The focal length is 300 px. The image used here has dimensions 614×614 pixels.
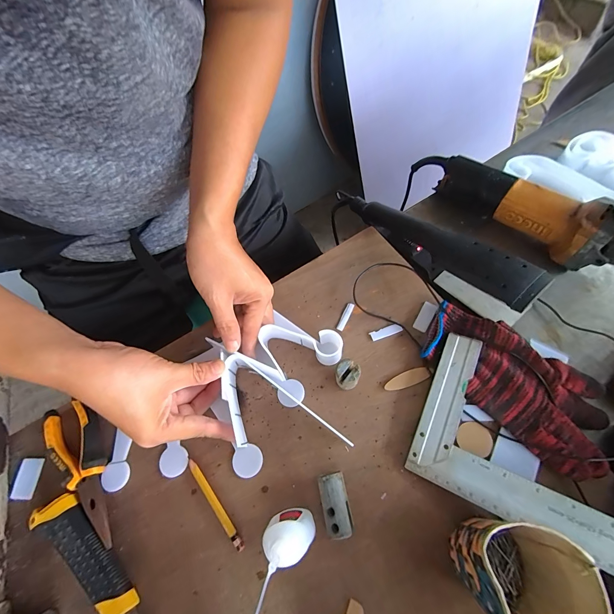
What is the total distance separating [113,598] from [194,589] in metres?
0.069

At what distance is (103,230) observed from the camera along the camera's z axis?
1.119 feet

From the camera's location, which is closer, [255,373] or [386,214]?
[255,373]

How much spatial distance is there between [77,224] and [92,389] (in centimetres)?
19.1

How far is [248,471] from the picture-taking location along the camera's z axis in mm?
310

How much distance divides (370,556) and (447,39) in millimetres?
1499

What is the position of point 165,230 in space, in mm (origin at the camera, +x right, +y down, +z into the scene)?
(-191, -103, 401)

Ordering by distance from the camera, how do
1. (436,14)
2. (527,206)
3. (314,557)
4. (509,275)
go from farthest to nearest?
(436,14) > (527,206) > (509,275) > (314,557)

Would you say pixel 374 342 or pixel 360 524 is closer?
pixel 360 524

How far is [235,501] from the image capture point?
30.3 centimetres

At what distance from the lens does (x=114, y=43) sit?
0.188 m

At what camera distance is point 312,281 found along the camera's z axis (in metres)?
0.403

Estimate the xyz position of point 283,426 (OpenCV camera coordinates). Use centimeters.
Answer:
(-2.6, 13.1, 32.9)

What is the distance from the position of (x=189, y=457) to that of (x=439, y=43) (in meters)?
1.479

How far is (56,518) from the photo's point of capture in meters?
0.288

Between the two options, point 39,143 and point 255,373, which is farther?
point 255,373

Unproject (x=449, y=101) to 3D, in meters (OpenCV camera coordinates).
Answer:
(0.572, -0.826, 1.212)

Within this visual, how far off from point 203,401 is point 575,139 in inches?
24.06

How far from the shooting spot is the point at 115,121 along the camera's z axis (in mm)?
232

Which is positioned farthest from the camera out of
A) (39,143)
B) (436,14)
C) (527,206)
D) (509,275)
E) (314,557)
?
(436,14)

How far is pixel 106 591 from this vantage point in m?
0.266

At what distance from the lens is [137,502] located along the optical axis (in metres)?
0.308

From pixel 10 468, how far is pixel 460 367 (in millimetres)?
502
